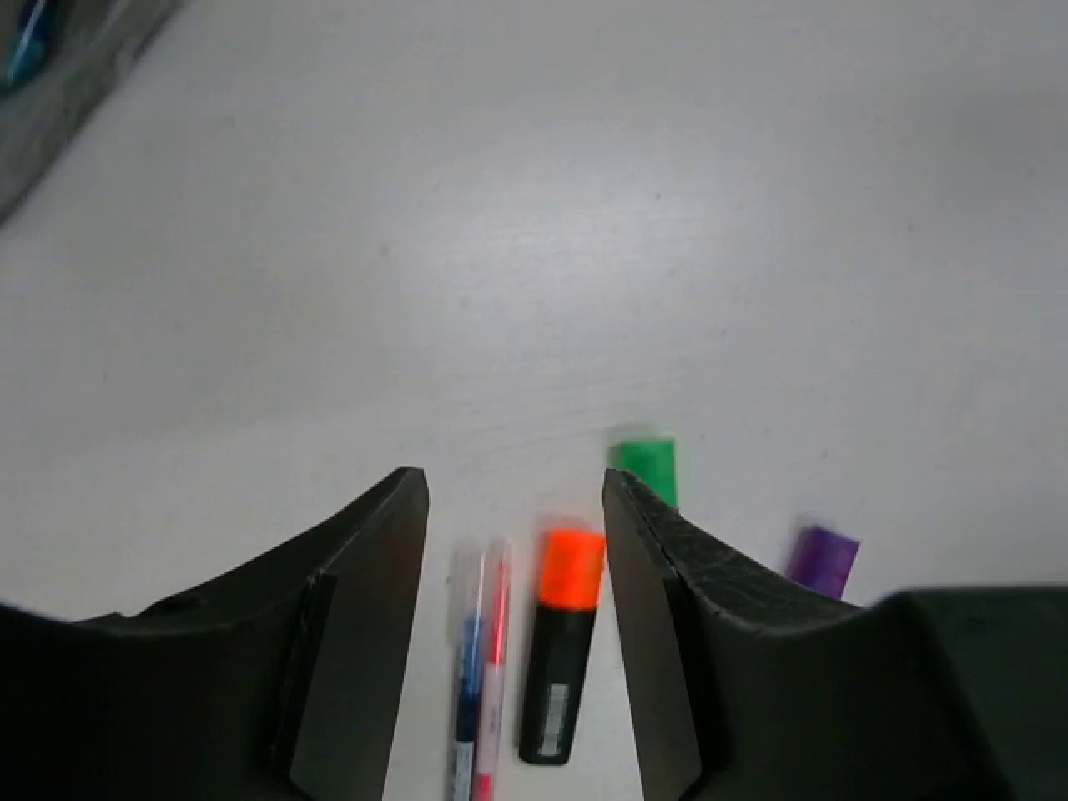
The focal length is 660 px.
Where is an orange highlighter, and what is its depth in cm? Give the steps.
Location: (569, 588)
Endpoints: (544, 763), (577, 529)
Size in pixels = sqrt((577 - 544)^2 + (763 - 529)^2) = 236 px
Physical size ≈ 10.5 cm
Depth = focal length * physical size / size in pixels = 660 * 10.5 / 236 = 29.4 cm
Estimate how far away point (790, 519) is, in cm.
32.6
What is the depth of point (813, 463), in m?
0.33
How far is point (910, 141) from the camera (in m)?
0.34
